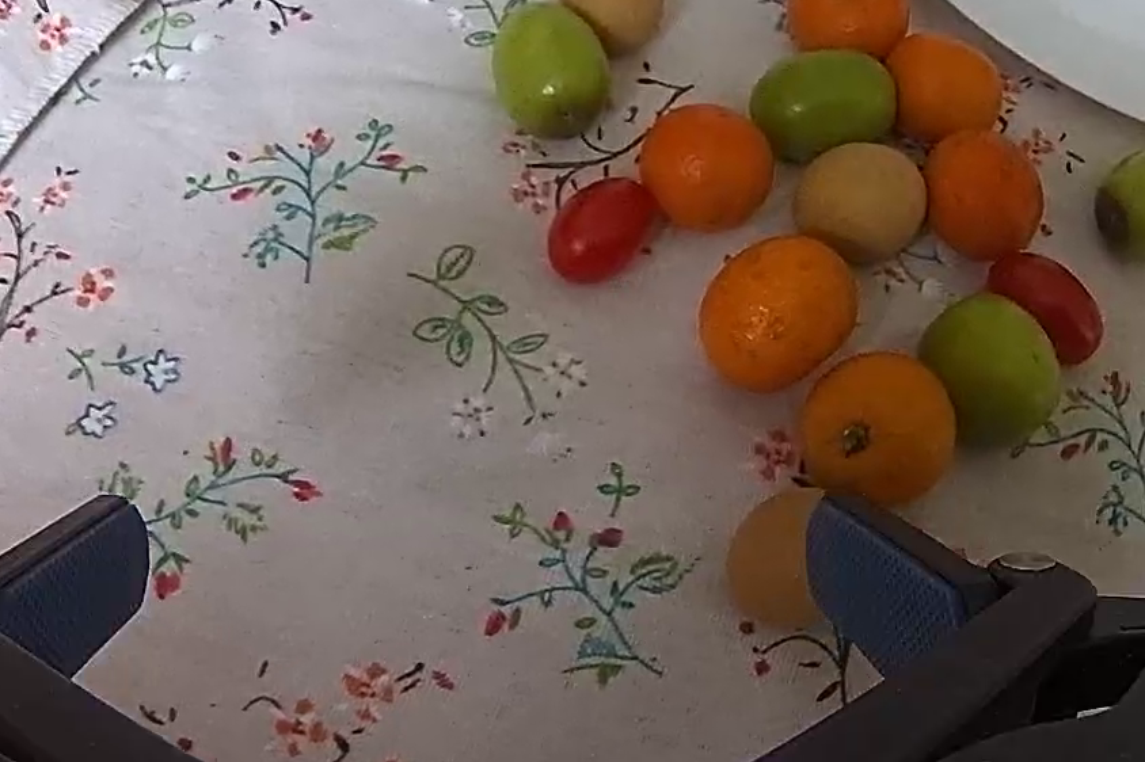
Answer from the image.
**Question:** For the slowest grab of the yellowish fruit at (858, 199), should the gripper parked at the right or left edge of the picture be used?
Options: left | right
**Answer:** left

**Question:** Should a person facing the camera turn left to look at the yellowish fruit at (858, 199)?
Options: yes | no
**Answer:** yes

